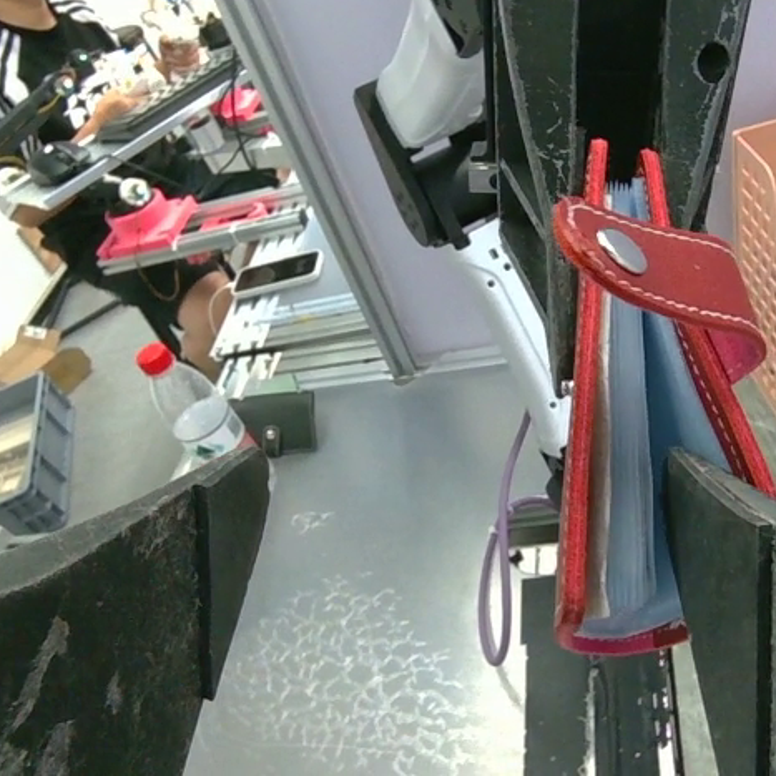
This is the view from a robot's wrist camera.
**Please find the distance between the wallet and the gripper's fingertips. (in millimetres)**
47 mm.

